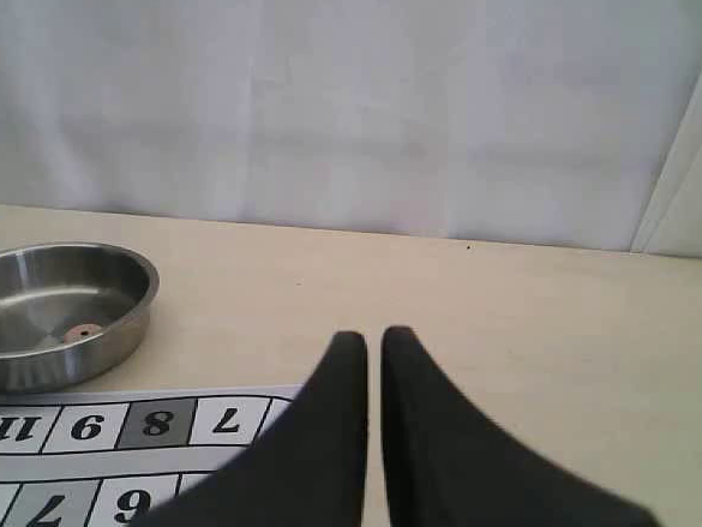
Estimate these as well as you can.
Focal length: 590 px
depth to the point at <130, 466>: 384 millimetres
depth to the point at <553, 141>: 661 millimetres
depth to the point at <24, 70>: 656 millimetres
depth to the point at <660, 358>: 522 millimetres
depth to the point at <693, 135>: 640 millimetres
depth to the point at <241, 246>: 670 millimetres
